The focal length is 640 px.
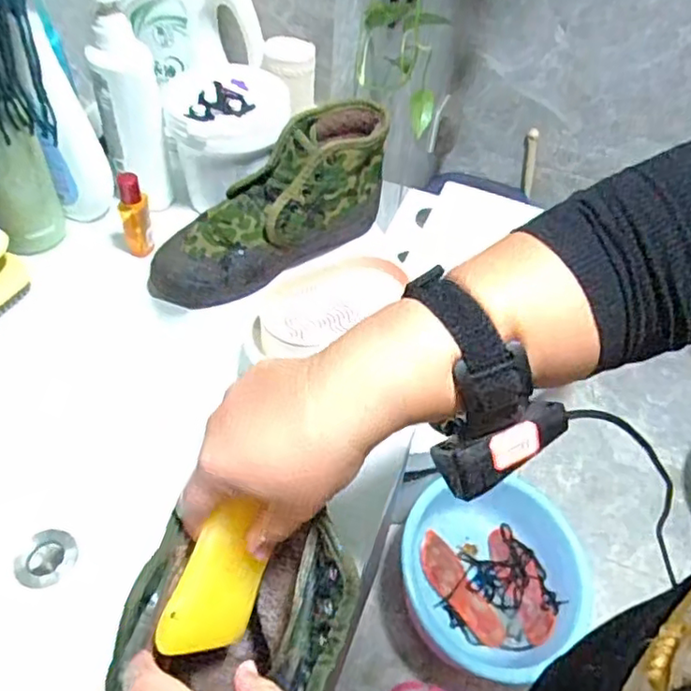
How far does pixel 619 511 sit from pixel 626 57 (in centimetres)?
97.2

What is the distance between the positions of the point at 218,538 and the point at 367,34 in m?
0.718

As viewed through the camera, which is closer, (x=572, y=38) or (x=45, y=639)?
(x=45, y=639)

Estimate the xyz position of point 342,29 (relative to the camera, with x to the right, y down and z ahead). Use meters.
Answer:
(-0.004, -0.359, 0.730)

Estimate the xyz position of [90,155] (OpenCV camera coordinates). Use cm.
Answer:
(-26.6, -19.8, 66.7)

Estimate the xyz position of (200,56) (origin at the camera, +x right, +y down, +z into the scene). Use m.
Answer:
(-0.160, -0.319, 0.707)

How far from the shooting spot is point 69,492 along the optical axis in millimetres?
647

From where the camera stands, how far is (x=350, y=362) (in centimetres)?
31.0

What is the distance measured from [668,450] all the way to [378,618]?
80.8 cm

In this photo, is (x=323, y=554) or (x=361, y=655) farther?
(x=361, y=655)

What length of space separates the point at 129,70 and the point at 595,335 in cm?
51.9

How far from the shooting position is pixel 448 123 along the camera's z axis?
5.023 feet

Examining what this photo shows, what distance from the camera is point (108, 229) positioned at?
2.304ft

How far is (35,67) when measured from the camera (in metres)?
0.520

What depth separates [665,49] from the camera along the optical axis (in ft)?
4.345

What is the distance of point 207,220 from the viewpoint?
0.634 metres

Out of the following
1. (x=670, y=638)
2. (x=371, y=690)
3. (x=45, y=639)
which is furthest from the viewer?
(x=371, y=690)

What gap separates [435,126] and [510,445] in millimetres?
1334

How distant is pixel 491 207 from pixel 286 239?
88.5cm

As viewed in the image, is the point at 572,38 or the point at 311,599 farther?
the point at 572,38

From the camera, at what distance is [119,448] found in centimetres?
67.8

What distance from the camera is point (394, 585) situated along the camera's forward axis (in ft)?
4.206

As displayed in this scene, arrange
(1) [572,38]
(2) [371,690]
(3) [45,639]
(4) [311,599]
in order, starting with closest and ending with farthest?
(4) [311,599], (3) [45,639], (2) [371,690], (1) [572,38]
